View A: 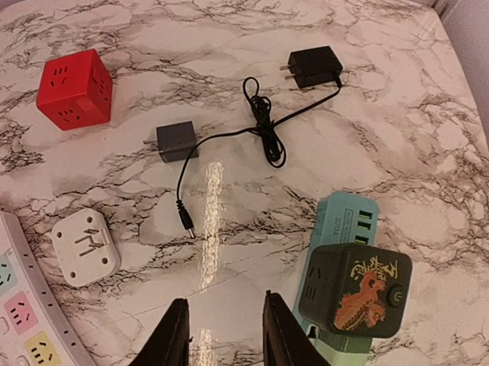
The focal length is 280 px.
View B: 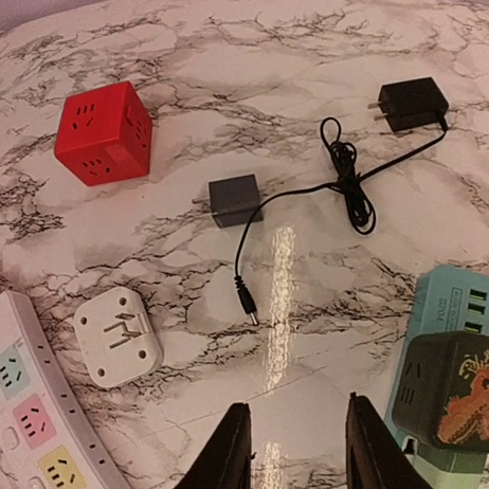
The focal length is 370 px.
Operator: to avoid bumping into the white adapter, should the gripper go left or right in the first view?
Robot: right
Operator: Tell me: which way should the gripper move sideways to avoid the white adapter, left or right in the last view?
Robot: right
